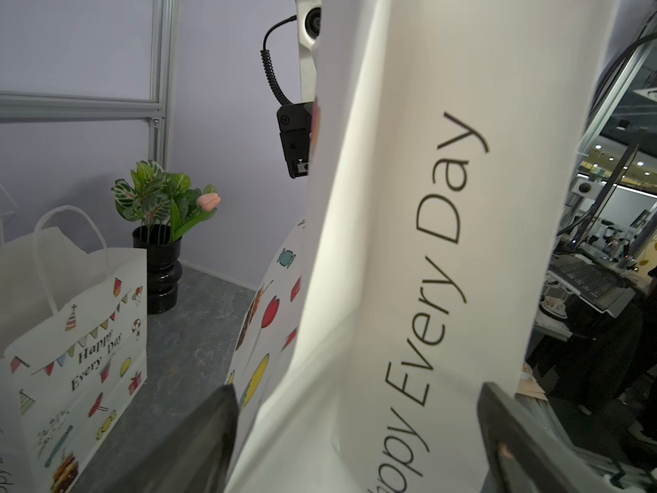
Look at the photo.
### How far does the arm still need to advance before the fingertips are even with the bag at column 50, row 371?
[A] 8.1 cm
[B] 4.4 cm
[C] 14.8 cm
C

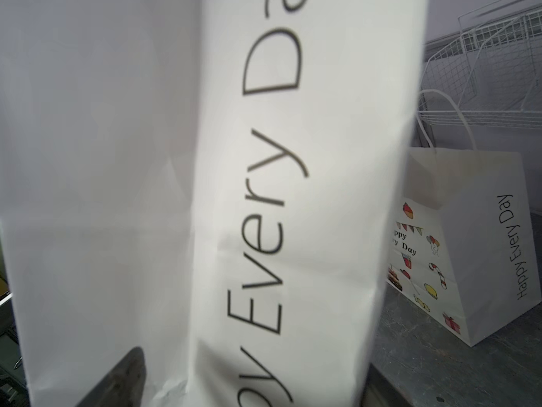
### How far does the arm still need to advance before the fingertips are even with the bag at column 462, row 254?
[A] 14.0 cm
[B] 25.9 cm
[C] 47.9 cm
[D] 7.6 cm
B

